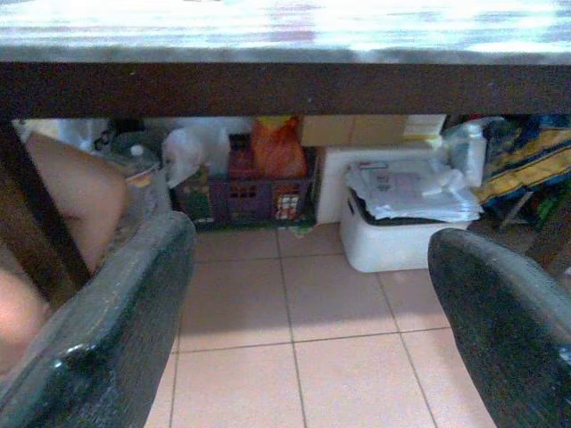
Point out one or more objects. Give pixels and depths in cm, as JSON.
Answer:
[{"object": "dark crate", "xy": [254, 191], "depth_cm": 110.3}]

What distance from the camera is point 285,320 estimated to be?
945 millimetres

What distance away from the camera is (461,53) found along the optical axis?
40.0 centimetres

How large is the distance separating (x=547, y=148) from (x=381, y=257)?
0.497 meters

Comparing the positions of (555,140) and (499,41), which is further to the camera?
(555,140)

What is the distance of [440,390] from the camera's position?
0.839 m

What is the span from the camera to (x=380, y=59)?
0.395 m

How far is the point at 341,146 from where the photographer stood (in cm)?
104.3

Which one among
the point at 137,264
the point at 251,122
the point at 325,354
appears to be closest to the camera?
the point at 137,264

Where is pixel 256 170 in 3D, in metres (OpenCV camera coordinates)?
(-0.093, -0.122, 1.076)

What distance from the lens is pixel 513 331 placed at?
0.066 meters

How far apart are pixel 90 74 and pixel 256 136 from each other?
2.280 feet

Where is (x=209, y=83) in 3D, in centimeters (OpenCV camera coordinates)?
(-8.8, -14.4, 40.4)

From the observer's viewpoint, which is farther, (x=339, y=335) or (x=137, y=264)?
(x=339, y=335)

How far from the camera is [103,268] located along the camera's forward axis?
0.069m

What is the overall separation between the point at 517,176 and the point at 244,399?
90.3 centimetres

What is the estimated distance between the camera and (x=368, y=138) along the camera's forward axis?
3.416 feet

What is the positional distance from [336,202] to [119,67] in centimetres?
86.2
